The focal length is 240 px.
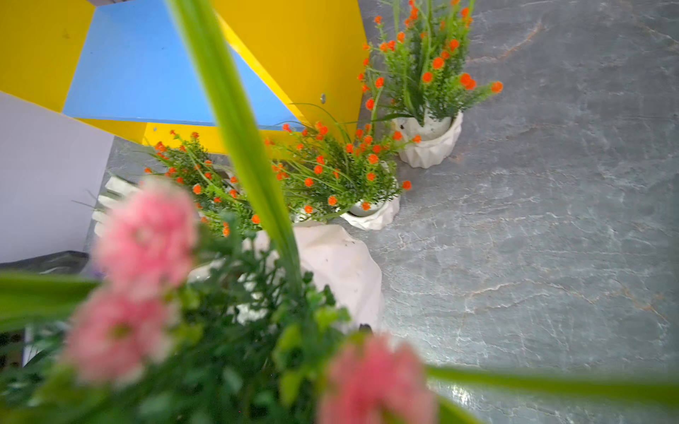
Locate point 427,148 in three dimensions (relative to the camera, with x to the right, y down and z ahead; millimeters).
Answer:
(109, -67, 297)

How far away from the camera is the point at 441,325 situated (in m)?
0.320

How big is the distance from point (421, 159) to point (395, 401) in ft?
0.988

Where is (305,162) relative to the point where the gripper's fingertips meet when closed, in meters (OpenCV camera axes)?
(-0.037, -0.093, 0.146)

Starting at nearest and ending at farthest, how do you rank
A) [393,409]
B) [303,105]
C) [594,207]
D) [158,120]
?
[393,409] → [303,105] → [594,207] → [158,120]

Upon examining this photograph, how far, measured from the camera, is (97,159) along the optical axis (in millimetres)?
562

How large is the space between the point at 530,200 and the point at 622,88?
0.175m

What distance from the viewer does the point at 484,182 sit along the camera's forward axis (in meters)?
0.334

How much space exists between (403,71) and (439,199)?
0.181m

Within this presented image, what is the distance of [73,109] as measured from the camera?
0.406 metres

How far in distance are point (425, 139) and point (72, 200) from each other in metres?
0.754

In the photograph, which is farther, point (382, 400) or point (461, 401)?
point (461, 401)

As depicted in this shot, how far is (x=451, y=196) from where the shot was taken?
34.3 centimetres

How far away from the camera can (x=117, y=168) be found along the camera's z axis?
56.1 cm

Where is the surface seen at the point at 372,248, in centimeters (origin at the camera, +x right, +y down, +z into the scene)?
(4.9, 5.9, 36.2)

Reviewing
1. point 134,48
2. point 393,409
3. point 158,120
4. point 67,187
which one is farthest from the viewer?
point 67,187

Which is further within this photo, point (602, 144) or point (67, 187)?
point (67, 187)

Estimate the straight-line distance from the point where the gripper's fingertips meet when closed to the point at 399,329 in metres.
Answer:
0.276

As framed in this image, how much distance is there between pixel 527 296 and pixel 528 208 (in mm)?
105

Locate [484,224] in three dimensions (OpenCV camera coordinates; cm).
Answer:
(19.6, 2.3, 32.5)

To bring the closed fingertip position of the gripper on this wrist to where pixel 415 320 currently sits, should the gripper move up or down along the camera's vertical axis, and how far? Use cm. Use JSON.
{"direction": "down", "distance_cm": 9.7}

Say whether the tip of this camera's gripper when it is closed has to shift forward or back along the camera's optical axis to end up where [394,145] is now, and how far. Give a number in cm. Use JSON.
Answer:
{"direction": "forward", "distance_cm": 13.2}

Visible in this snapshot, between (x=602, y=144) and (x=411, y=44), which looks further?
(x=602, y=144)

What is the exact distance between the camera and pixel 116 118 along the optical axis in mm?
373

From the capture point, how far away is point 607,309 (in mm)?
275

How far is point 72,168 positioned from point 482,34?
2.792 feet

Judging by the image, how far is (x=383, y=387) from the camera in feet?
0.219
